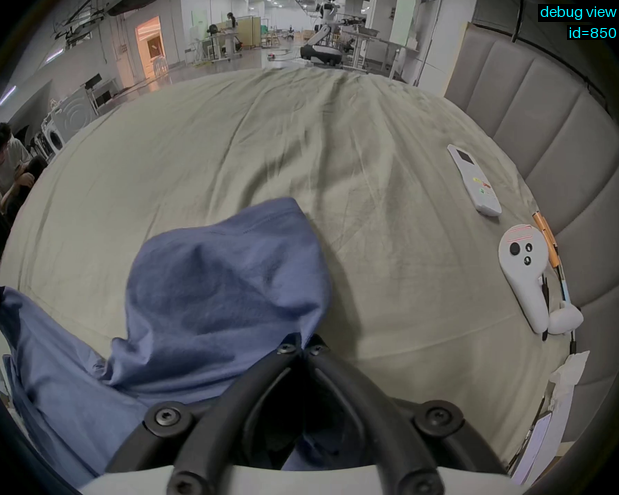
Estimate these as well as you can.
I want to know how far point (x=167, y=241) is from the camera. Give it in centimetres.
I'd estimate 12.8 cm.

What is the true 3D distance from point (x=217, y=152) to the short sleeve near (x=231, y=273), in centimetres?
Close to 15.9 cm.

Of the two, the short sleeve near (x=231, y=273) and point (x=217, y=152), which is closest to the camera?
the short sleeve near (x=231, y=273)

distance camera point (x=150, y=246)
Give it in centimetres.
It's about 12.5 cm away.

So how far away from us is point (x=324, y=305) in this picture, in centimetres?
Depth: 10.9 cm.

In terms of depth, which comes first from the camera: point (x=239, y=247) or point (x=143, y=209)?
It looks like point (x=239, y=247) is nearer.

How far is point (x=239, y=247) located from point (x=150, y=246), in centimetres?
I get 8.1 cm.

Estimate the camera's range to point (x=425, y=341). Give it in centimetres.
I'd say 11.9 cm.

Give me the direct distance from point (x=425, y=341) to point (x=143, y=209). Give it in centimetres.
They're about 28.4 cm apart.

